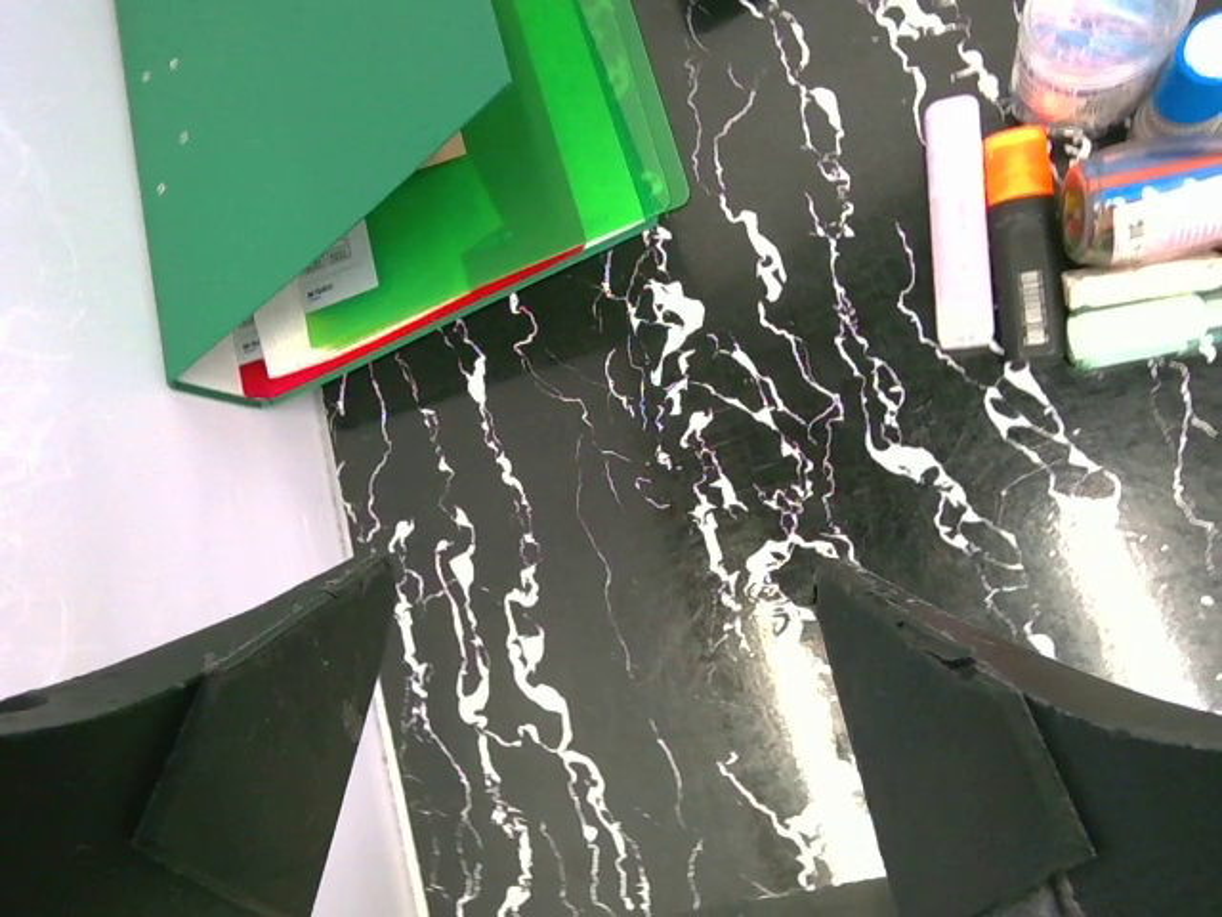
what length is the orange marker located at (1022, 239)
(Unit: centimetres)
10.7 cm
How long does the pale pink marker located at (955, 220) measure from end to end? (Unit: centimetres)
11.9 cm
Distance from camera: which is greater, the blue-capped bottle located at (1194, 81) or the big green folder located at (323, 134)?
The big green folder
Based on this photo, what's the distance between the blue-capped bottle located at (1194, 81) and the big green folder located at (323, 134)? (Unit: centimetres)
36.6 cm
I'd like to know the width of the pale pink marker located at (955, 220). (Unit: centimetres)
2.4 cm
